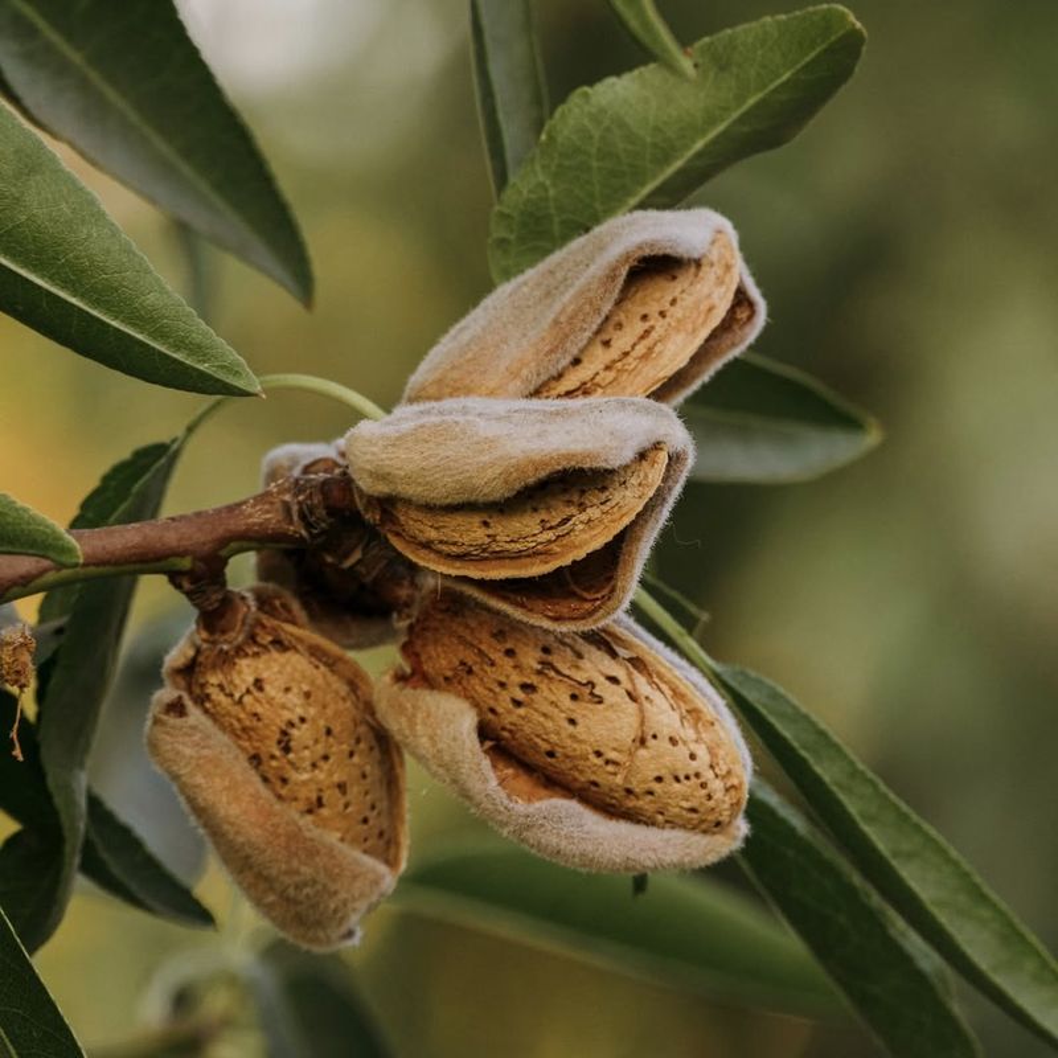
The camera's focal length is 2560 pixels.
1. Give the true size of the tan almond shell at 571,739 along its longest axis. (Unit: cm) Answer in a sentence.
In the real world, the longest dimension of the tan almond shell at 571,739 is about 3.6 cm.
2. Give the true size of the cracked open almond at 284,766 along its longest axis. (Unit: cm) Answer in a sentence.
In the real world, the longest dimension of the cracked open almond at 284,766 is about 3.5 cm.
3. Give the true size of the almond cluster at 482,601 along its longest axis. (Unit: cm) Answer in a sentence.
In the real world, the longest dimension of the almond cluster at 482,601 is about 8.1 cm.
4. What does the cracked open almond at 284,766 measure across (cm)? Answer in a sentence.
The breadth of the cracked open almond at 284,766 is about 2.0 cm.
